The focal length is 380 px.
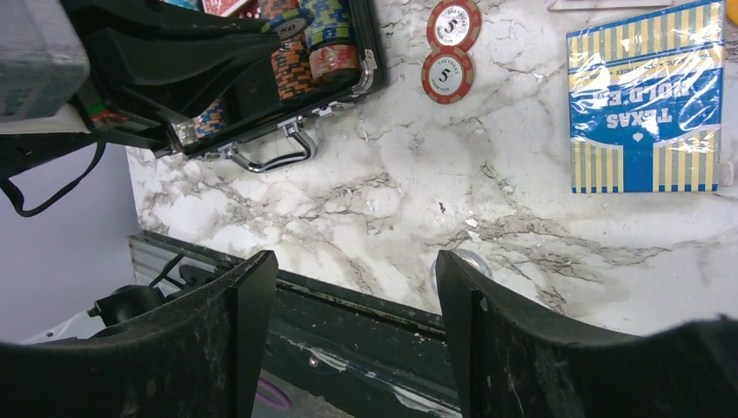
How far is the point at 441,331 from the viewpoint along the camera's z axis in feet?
1.058

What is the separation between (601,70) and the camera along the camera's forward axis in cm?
20.0

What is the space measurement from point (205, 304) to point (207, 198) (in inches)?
17.85

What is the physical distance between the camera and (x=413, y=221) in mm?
316

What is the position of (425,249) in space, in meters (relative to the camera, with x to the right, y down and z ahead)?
(0.045, 0.032, 0.314)

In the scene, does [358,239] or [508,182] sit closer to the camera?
[508,182]

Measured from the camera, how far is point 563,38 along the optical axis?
0.741 ft

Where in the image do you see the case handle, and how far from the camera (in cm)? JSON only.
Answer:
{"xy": [284, 161], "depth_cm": 38.6}

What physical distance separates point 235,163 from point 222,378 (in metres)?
0.392

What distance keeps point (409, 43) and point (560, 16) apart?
106mm

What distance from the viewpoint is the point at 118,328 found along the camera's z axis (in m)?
0.078

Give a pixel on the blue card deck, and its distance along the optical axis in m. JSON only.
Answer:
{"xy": [646, 99], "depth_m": 0.191}

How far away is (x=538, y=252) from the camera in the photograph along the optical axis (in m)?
0.259

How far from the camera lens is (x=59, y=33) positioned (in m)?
0.105

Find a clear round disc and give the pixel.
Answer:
[463,259]

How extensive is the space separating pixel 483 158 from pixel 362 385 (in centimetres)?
26.3

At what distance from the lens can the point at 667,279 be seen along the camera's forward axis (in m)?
0.218

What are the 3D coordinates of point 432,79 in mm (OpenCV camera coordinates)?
(45, -96, 276)

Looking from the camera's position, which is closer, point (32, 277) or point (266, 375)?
point (266, 375)

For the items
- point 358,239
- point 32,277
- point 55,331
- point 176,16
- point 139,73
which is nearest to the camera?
point 139,73
